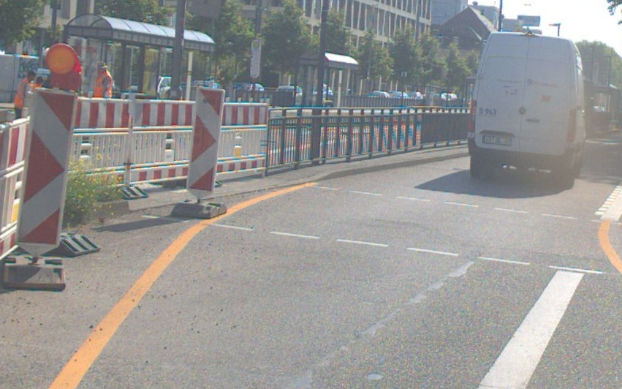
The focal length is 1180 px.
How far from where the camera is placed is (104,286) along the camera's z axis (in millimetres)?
8434

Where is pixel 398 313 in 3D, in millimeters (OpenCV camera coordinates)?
(601, 767, 8093)

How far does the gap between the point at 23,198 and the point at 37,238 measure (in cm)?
28

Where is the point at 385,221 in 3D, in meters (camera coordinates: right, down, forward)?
(0.84, 0.28, 13.28)

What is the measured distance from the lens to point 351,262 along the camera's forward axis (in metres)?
10.1

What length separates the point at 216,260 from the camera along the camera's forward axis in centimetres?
989

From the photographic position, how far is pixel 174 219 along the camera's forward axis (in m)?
12.1

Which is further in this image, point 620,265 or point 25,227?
point 620,265

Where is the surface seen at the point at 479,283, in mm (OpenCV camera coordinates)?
(1359, 688, 9530)

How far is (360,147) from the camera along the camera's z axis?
22137 mm

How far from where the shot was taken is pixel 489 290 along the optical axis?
9261 millimetres

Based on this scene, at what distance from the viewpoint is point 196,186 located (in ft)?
41.4

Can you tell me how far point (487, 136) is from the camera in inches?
822

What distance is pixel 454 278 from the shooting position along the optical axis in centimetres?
965

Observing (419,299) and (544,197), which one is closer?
(419,299)

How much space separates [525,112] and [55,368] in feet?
50.1

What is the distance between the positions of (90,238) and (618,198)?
11.7 m

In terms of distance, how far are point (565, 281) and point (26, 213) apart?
439cm

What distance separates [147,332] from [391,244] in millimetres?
4474

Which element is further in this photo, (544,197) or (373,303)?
(544,197)

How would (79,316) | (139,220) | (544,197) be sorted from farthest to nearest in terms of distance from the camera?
(544,197) > (139,220) > (79,316)

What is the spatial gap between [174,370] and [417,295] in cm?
296

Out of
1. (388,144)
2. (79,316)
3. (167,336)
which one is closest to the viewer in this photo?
(167,336)
